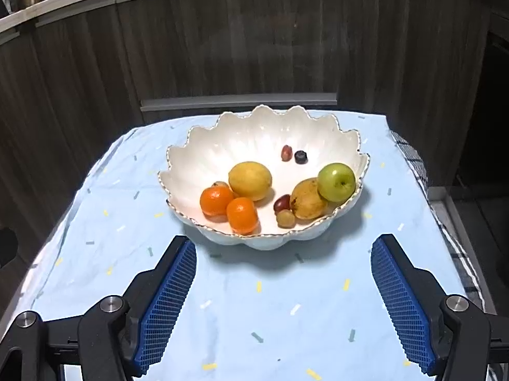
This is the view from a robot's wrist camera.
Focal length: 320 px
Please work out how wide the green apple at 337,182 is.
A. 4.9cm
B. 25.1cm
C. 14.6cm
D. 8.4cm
A
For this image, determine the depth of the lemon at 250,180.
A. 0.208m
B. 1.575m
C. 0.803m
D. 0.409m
D
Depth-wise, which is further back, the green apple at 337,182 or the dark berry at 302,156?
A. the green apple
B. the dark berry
B
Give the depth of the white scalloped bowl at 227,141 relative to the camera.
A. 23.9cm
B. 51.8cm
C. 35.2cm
B
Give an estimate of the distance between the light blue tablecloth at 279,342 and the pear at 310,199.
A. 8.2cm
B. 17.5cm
B
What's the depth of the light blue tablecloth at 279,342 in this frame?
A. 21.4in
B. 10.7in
B
